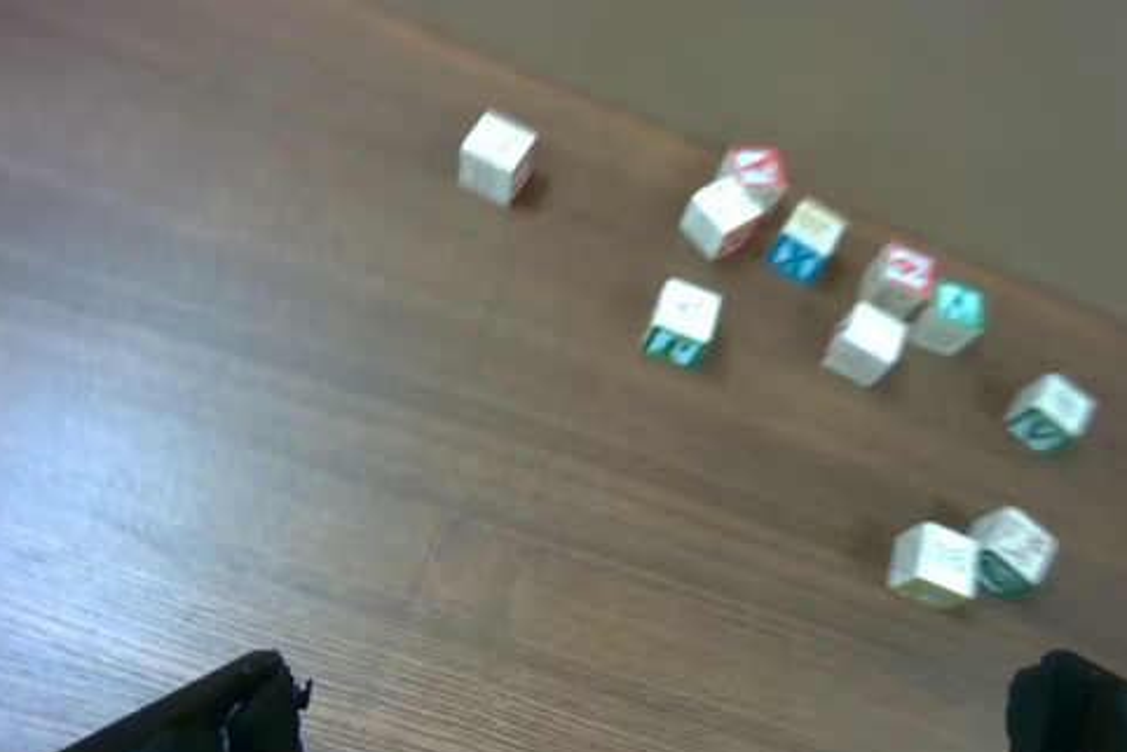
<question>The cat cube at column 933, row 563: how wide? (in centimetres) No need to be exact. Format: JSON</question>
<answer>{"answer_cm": 4}</answer>
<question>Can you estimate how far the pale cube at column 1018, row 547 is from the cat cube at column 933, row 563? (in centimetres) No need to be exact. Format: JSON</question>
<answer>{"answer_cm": 5}</answer>
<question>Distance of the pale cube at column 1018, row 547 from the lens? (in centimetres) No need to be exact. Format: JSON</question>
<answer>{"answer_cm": 38}</answer>
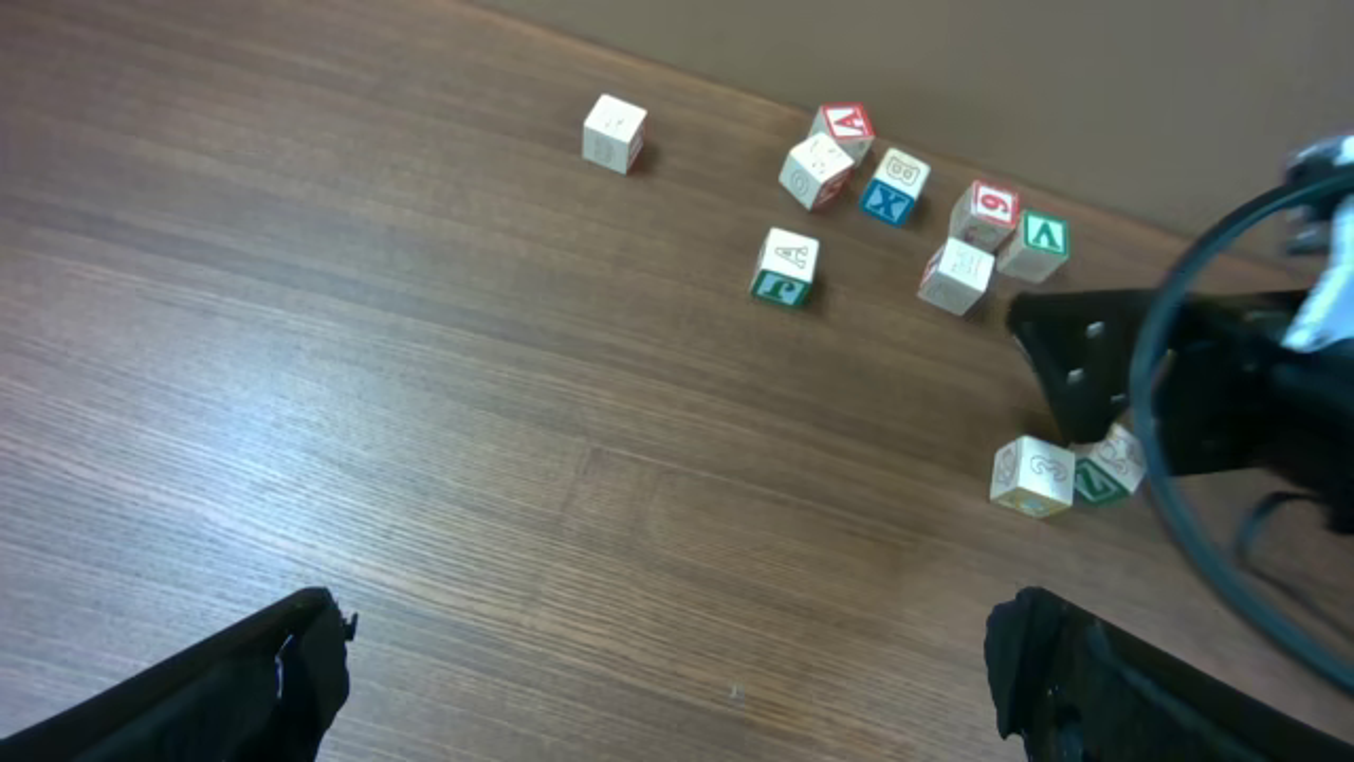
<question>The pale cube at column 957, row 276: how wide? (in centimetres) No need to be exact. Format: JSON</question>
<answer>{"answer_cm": 3}</answer>
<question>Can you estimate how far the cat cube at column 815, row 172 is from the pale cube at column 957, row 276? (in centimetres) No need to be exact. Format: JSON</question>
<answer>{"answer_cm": 11}</answer>
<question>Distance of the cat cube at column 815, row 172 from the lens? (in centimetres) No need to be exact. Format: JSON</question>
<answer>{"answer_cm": 42}</answer>
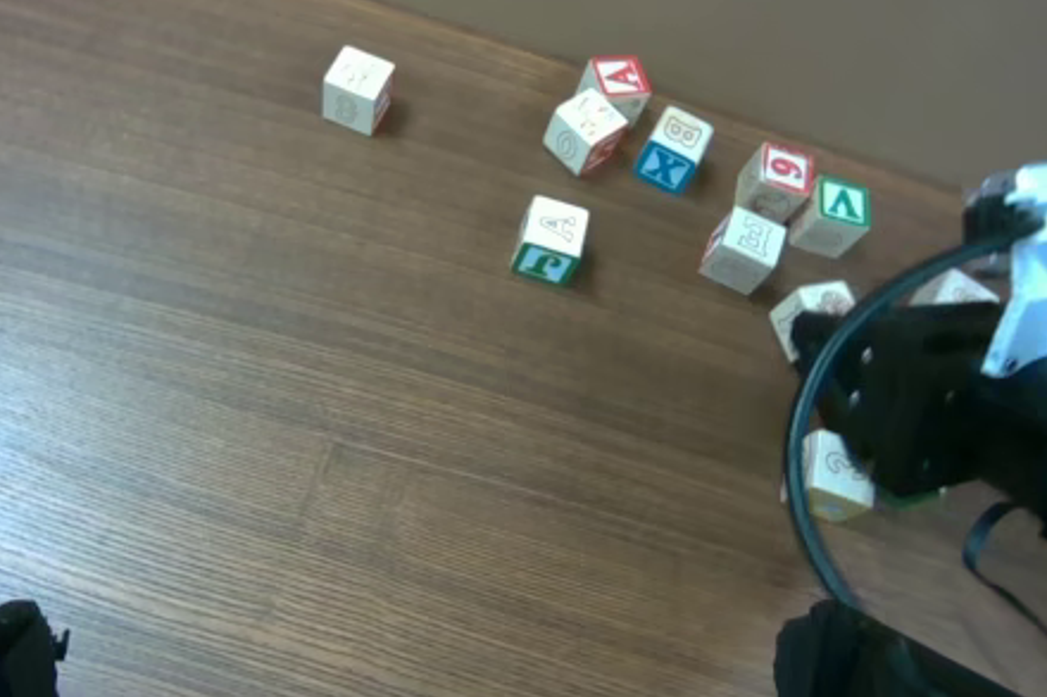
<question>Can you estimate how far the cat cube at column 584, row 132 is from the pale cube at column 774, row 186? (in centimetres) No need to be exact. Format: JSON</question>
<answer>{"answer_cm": 11}</answer>
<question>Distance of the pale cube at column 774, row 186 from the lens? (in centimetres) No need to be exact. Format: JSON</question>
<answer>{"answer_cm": 42}</answer>
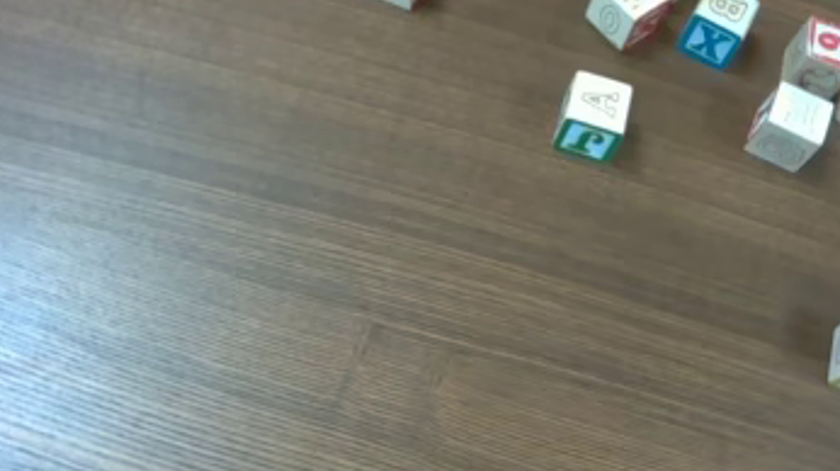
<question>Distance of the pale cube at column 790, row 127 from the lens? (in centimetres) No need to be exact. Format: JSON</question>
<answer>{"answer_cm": 40}</answer>
